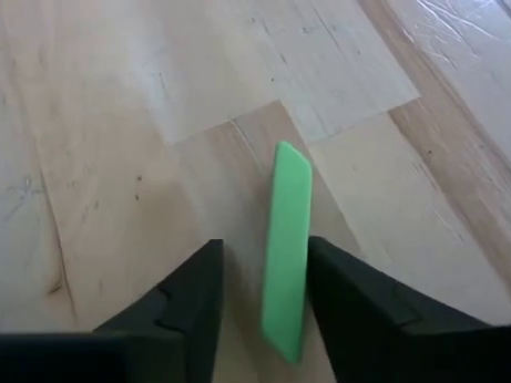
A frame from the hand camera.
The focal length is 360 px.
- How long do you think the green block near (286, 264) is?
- 5.8cm.
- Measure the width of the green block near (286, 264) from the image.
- 1.1cm.
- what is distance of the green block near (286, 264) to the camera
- 10.0cm.
